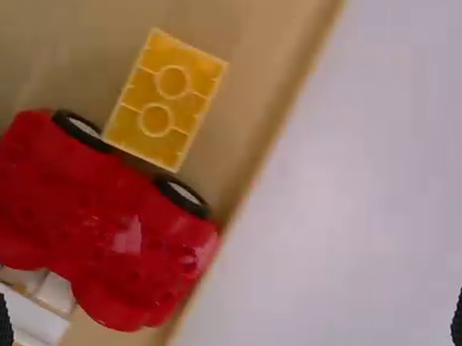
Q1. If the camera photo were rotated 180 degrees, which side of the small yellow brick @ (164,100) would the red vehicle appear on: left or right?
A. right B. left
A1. A

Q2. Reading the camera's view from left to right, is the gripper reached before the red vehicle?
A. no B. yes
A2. A

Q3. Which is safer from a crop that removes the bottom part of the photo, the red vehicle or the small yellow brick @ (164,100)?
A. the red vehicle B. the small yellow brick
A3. B

